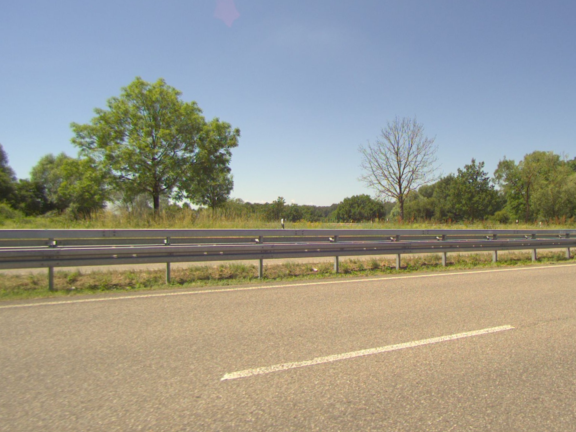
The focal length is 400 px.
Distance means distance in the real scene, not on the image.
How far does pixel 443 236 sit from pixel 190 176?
18.1 metres

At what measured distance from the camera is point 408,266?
1024cm

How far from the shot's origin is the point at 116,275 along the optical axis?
27.4 ft

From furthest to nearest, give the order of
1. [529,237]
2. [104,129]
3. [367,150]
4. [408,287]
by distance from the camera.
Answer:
[367,150] > [104,129] > [529,237] > [408,287]

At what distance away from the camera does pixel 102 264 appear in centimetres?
858

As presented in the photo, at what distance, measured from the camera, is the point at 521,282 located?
7.89 meters

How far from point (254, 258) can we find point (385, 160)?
95.9 ft

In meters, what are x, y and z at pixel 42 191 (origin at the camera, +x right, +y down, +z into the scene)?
(-31.25, -3.02, 53.60)

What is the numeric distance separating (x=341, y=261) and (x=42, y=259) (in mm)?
6539

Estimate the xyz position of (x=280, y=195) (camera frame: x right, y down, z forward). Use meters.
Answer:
(-1.36, -3.84, 76.35)

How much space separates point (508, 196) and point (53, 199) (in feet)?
242

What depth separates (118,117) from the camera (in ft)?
90.8

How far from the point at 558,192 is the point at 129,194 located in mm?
49582

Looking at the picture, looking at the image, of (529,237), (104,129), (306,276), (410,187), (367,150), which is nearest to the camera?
(306,276)

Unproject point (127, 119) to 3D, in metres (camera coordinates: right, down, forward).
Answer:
(-10.75, -6.26, 27.58)

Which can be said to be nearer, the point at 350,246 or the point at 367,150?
the point at 350,246

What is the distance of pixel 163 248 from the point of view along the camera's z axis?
805 cm

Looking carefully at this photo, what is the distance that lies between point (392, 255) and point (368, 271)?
2.58 meters

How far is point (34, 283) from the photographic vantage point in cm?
765

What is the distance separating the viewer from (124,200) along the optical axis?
27.1m

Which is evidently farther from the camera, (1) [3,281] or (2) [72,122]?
(2) [72,122]

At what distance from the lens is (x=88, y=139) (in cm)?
2418
